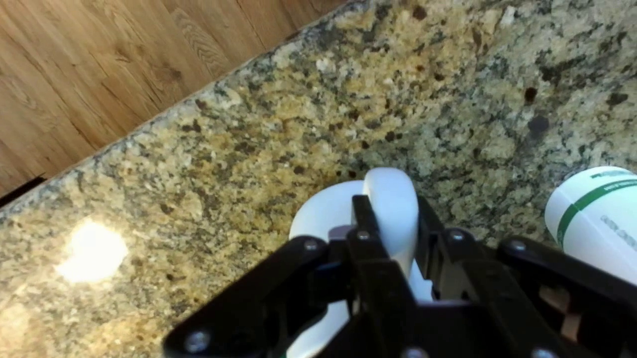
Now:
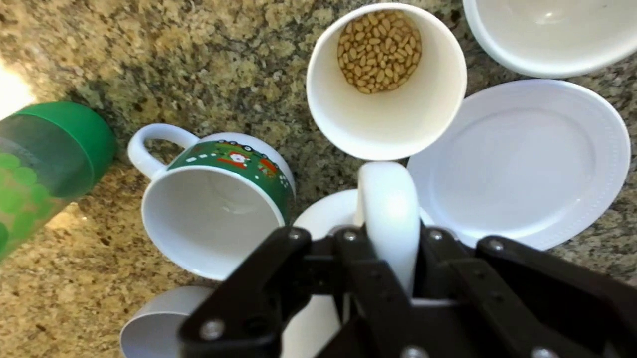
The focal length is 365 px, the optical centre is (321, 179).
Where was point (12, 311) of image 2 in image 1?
out of view
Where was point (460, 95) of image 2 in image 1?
out of view
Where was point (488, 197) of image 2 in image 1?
out of view
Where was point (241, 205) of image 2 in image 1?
out of view
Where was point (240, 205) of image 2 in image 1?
out of view
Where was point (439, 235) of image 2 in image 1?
on the gripper
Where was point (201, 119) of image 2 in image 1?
hidden
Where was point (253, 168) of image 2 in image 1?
out of view
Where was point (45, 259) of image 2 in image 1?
out of view
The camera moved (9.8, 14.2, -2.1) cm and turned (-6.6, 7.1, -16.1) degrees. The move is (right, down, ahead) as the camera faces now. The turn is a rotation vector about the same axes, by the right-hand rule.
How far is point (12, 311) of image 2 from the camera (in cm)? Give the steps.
Match in image 1: out of view, so can't triangulate
Depth ≈ 54.4 cm
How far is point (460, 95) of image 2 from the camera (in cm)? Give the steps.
Match in image 1: out of view, so can't triangulate
Depth ≈ 19.9 cm
